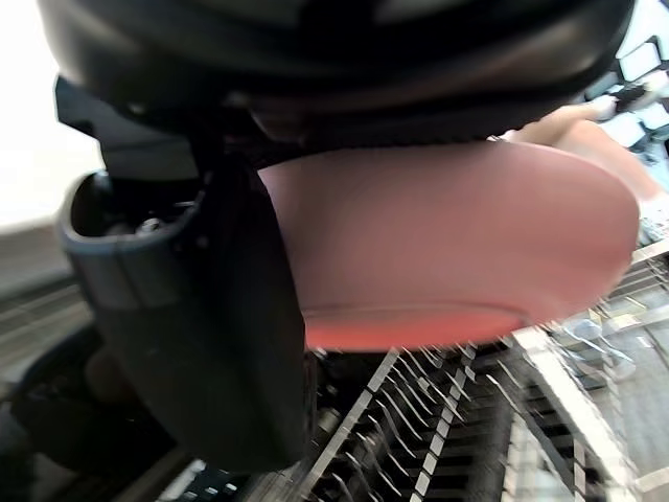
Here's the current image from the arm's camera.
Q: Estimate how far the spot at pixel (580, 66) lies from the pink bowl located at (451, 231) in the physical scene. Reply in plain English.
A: Straight-line distance, the pink bowl located at (451, 231) to the spot at pixel (580, 66): 4.1 centimetres.
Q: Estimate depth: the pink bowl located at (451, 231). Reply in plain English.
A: Measured from the camera, the pink bowl located at (451, 231) is 8.1 centimetres away.
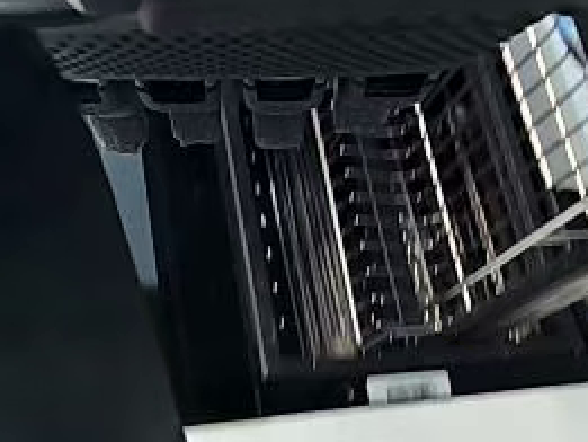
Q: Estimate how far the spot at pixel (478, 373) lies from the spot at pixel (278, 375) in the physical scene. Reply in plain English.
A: Straight-line distance, the spot at pixel (278, 375) to the spot at pixel (478, 373): 14.0 centimetres.
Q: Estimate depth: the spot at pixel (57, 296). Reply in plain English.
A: Measured from the camera, the spot at pixel (57, 296) is 5.3 centimetres away.
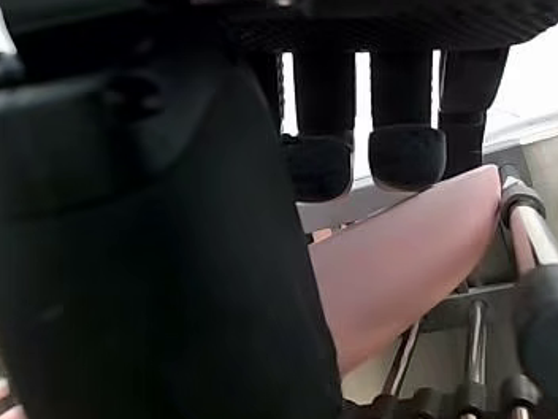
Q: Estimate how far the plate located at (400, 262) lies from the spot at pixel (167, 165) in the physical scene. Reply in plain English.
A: Straight-line distance, the spot at pixel (167, 165) to the plate located at (400, 262): 10.7 centimetres.
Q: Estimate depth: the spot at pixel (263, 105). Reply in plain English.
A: Measured from the camera, the spot at pixel (263, 105) is 6.1 centimetres away.
